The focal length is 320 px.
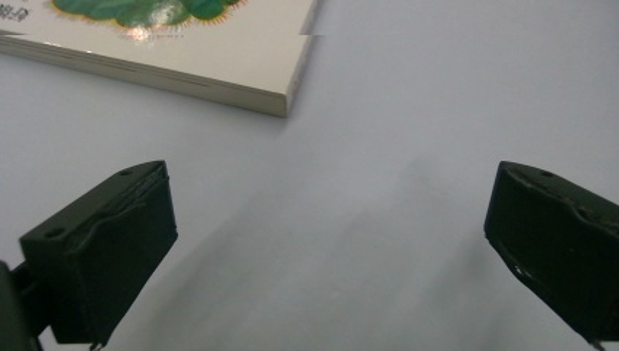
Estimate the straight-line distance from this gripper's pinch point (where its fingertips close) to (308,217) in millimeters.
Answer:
17

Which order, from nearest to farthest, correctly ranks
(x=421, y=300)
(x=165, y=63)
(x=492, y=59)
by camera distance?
(x=421, y=300)
(x=165, y=63)
(x=492, y=59)

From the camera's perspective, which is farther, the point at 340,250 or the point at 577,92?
the point at 577,92

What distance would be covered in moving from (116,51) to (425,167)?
141 millimetres

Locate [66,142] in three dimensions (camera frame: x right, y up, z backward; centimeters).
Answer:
(-10.4, 1.4, -13.4)

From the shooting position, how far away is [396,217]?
0.403 ft

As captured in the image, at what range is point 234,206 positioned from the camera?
12.4 centimetres

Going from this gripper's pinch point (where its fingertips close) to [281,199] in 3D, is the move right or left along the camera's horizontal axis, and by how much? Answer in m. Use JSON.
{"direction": "left", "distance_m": 0.021}

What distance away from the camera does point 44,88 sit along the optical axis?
0.146 meters

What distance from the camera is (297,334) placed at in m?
0.105

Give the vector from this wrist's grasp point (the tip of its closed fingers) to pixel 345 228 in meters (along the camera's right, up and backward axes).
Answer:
(0.003, -0.014, -0.008)

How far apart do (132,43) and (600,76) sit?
0.719 feet

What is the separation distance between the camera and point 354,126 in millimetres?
139

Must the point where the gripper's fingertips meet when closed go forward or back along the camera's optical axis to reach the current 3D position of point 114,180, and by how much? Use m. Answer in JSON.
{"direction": "back", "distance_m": 0.042}

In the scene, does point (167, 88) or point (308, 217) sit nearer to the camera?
point (308, 217)

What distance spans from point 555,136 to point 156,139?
174 mm

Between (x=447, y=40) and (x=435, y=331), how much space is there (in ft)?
0.448

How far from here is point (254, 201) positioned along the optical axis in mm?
125

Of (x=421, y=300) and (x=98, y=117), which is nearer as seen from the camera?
(x=421, y=300)

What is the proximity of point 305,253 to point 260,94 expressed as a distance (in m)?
0.066

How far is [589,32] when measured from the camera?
16.4 cm

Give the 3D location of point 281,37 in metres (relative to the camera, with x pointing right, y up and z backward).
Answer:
(-0.012, 0.061, -0.139)

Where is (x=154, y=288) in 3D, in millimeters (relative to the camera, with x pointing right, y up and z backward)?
(-54, -40, -111)

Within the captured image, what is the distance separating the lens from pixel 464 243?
0.119 meters

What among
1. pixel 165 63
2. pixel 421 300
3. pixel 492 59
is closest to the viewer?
pixel 421 300

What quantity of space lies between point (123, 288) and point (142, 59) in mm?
105

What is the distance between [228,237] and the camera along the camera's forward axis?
0.119m
